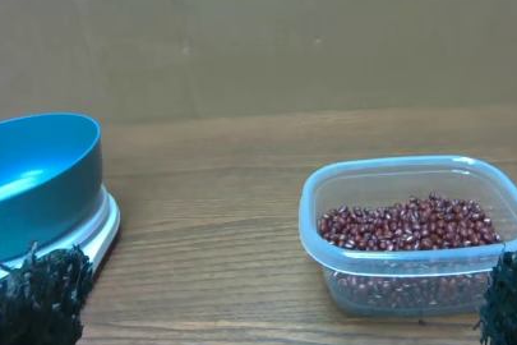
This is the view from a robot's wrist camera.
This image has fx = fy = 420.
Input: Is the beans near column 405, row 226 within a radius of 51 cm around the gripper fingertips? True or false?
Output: true
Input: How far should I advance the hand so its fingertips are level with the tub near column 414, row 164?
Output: 9.1 in
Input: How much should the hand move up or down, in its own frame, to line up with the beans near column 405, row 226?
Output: 5.2 in down
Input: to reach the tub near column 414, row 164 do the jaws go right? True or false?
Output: true
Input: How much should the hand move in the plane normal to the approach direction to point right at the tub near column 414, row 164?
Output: 4.0 in right, 4.2 in down
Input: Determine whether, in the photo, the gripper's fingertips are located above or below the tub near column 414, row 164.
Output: below
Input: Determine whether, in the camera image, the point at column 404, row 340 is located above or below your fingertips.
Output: below
